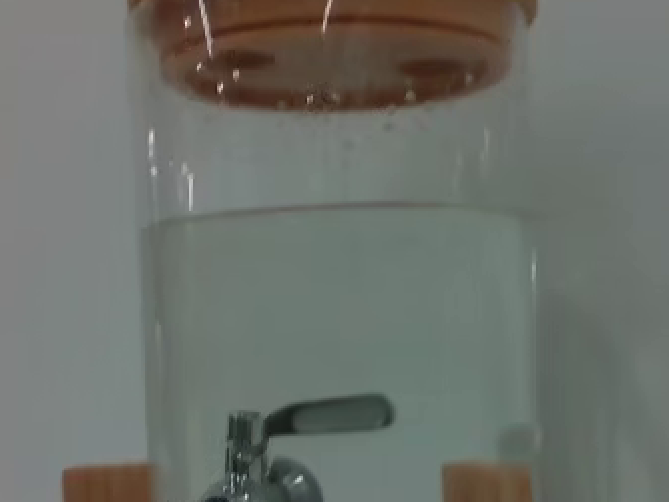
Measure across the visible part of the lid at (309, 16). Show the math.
True size: about 14.2 cm
Edges: (135, 16), (535, 16)
Size in pixels = 535 - 135 = 400 px
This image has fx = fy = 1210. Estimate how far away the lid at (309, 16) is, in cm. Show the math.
Depth = focal length * true size / size in pixels = 1210 * 14.2 / 400 = 43.0 cm
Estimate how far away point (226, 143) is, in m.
0.410
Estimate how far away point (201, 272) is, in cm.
41.5
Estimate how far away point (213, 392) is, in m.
0.414
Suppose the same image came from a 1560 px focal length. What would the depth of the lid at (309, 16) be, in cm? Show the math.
Depth = focal length * true size / size in pixels = 1560 * 14.2 / 400 = 55.4 cm
